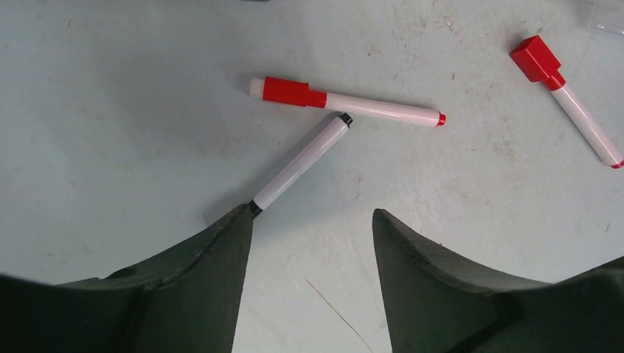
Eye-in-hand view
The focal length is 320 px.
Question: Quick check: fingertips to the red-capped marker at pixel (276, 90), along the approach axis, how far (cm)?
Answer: 5.8 centimetres.

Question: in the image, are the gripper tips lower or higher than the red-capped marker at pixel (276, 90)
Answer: In the image, the gripper tips appear lower than the red-capped marker at pixel (276, 90).

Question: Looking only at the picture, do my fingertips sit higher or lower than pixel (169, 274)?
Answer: In the picture, the fingertips appear higher than pixel (169, 274).

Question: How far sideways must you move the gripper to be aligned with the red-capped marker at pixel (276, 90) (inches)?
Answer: 0.7 inches to the left or so.

